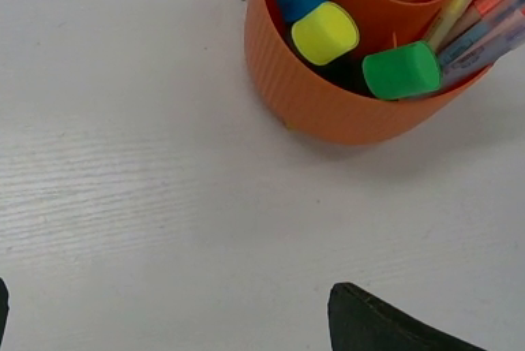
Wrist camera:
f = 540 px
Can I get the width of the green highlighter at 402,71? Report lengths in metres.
0.025 metres
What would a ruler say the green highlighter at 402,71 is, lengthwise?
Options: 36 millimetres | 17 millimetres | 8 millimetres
36 millimetres
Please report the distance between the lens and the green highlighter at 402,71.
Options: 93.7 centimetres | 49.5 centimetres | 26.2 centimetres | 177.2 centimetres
26.2 centimetres
